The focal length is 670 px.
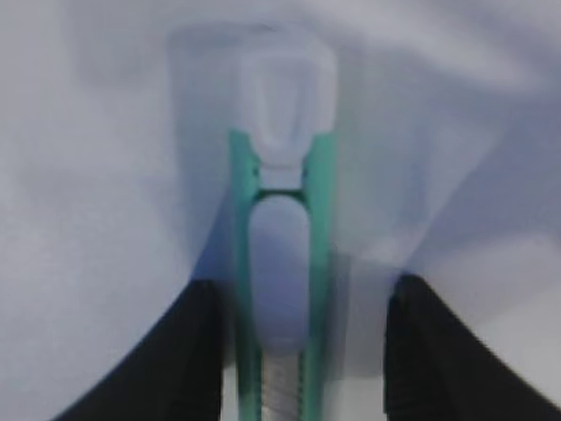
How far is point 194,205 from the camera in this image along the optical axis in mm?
110

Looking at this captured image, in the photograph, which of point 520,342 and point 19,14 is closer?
point 19,14

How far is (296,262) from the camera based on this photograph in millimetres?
100

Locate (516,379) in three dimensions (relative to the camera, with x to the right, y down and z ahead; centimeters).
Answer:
(3.0, 2.1, 8.5)

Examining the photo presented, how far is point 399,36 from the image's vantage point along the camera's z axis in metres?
0.10

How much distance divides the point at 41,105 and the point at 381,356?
0.238ft

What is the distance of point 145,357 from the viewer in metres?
0.09

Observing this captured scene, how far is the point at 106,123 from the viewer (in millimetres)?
104

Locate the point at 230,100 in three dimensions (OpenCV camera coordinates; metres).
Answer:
(-0.008, -0.017, 0.102)

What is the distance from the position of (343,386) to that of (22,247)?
0.06 metres

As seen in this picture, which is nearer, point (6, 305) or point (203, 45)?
point (203, 45)

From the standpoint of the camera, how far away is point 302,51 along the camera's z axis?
88 millimetres

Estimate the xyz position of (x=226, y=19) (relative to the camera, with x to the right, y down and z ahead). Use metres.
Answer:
(-0.008, -0.028, 0.096)

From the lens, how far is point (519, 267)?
11.4cm

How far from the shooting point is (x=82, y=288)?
0.390 ft

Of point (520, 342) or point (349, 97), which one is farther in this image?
point (520, 342)

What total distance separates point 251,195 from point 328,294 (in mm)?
30

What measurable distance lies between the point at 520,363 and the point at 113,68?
8.8 cm

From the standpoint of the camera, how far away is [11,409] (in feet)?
0.43
